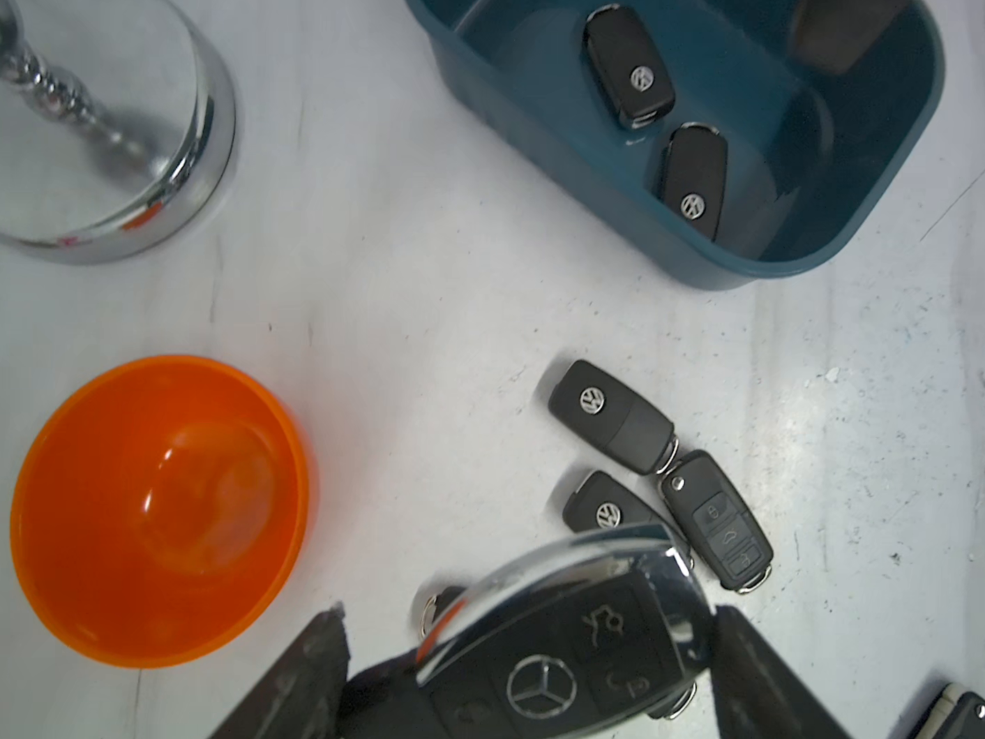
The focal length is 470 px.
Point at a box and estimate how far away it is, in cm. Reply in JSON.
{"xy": [737, 262], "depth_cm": 19.9}
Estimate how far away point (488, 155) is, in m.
0.265
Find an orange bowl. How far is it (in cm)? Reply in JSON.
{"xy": [158, 509], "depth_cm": 21.5}
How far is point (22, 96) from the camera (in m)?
0.222
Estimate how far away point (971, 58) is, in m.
0.291
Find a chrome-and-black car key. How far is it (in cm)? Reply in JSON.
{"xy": [563, 667], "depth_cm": 8.2}
